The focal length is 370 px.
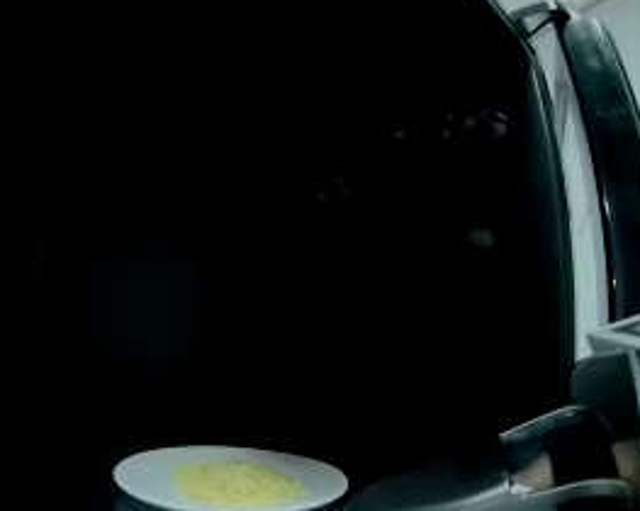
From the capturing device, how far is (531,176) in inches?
10.15

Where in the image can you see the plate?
(232, 478)

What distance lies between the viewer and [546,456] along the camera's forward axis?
3.68 inches

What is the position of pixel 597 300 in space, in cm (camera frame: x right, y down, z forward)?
(18.9, 1.9, 22.4)

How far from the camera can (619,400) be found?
9.5cm

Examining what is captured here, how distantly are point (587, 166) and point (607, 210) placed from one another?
0.121 ft

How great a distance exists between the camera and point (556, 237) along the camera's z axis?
0.782 ft

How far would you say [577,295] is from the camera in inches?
9.02

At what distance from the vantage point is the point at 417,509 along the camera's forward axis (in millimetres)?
95

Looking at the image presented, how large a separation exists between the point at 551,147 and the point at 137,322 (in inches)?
14.90

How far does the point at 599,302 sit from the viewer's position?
0.22 meters

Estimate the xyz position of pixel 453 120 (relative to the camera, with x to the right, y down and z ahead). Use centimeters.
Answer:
(10.0, -10.5, 28.2)

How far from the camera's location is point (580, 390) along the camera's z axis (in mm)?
105
